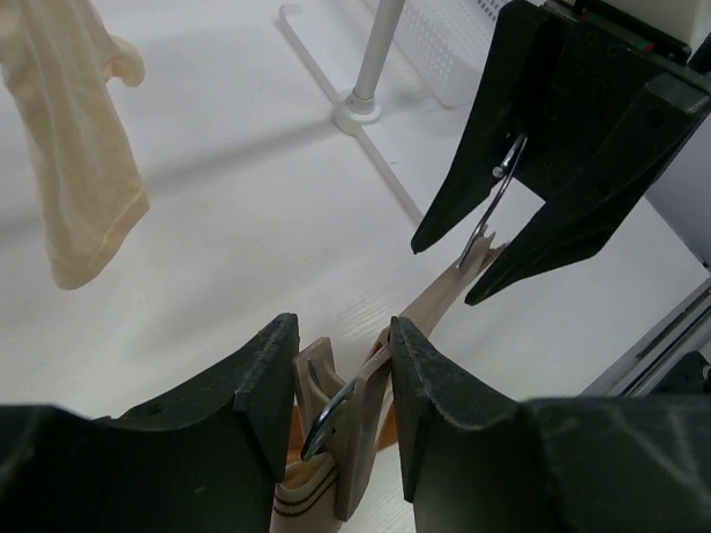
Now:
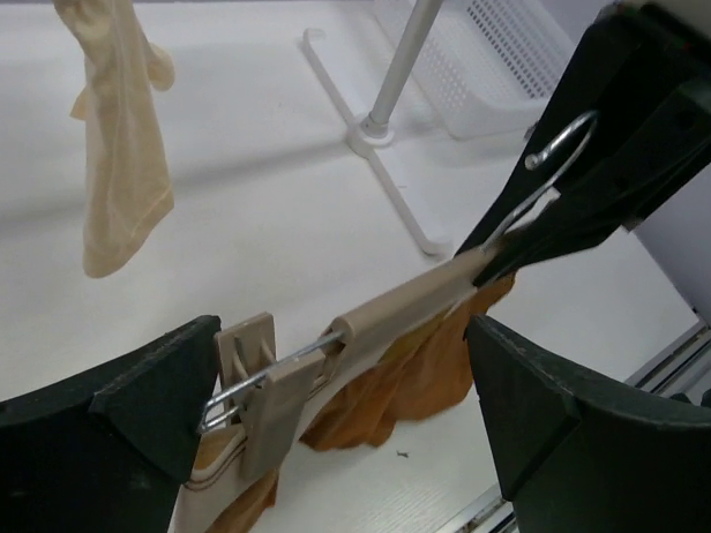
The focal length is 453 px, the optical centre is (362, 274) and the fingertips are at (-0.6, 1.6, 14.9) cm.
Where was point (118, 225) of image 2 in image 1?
[84, 234]
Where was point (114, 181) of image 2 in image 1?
[68, 190]
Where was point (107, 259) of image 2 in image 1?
[77, 270]
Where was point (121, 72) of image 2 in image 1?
[52, 70]
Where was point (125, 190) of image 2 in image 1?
[87, 198]
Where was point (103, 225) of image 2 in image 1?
[63, 237]
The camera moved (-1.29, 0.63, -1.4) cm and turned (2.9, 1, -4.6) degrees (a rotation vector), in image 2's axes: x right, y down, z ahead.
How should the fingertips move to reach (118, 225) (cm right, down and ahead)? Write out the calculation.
Match in image 1: (84, 234)
Lens distortion: small
With the camera's turn undone = (84, 234) rotated by (-2.9, -1, 4.6) degrees = (78, 234)
Shift in x = 78 - 118 = -40 px
Pixels from centre = 78 - 362 = -284 px
Depth = (focal length * move right - pixels from centre * move ahead) / shift = (453 * (-1.29) - (-284) * (-1.4)) / (-40) = (-584.37 - 397.6) / (-40) = -981.97 / (-40) = 24.5 cm
Right of the camera ~ -13.3 cm
Down from the camera ~ -2.7 cm
Offset = (right, down, depth) - fingertips = (-13.3, -2.7, 24.5) - (-0.6, 1.6, 14.9) = (-12.7, -4.3, 9.6) cm
Would the fingertips close on that exact spot? no
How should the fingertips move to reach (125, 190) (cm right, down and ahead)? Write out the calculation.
Match in image 1: (87, 198)
Lens distortion: small
With the camera's turn undone = (87, 198) rotated by (-2.9, -1, 4.6) degrees = (85, 199)
Shift in x = 85 - 125 = -40 px
Pixels from centre = 85 - 362 = -277 px
Depth = (focal length * move right - pixels from centre * move ahead) / shift = (453 * (-1.29) - (-277) * (-1.4)) / (-40) = (-584.37 - 387.8) / (-40) = -972.17 / (-40) = 24.3 cm
Right of the camera = (x - centre x) * depth / focal length = (125 - 362) * 24.3 / 453 = -12.7 cm
Down from the camera = (y - centre y) * depth / focal length = (190 - 274) * 24.3 / 453 = -4.5 cm
Offset = (right, down, depth) - fingertips = (-12.7, -4.5, 24.3) - (-0.6, 1.6, 14.9) = (-12.1, -6.1, 9.4) cm
Would the fingertips close on that exact spot? no
